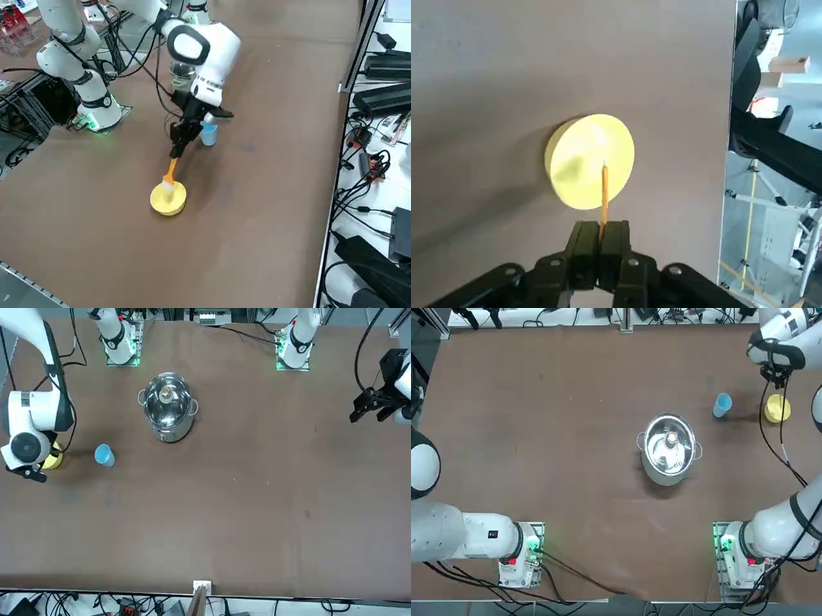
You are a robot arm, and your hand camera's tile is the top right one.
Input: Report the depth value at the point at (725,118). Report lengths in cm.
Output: Approximately 54.5cm.
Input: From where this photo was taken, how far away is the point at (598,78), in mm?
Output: About 322mm.
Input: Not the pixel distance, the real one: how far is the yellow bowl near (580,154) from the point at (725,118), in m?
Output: I'd say 0.367m.
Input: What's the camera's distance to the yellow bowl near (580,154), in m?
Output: The camera is 0.331m from the yellow bowl near (580,154).
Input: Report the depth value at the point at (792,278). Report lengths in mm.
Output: The depth is 2291mm.
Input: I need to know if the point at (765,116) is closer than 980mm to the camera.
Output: No
